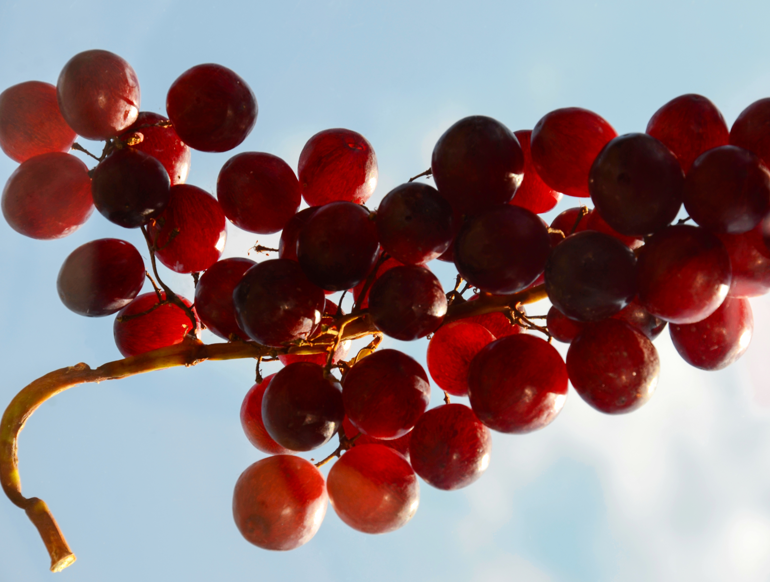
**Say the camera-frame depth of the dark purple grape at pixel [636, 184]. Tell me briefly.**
Roughly 0.133 m from the viewpoint.

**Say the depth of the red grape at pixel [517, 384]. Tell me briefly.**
Roughly 0.146 m from the viewpoint.

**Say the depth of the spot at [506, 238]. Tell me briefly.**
Roughly 0.140 m from the viewpoint.

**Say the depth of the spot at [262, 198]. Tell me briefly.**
Roughly 0.171 m from the viewpoint.

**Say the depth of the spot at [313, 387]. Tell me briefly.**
Roughly 0.156 m from the viewpoint.

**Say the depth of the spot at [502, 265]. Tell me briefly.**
Roughly 0.140 m from the viewpoint.

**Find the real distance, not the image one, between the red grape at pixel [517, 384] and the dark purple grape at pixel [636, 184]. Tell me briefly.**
Around 0.048 m, point to point.

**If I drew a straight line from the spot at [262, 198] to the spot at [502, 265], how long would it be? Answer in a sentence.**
It comes to 0.067 m.

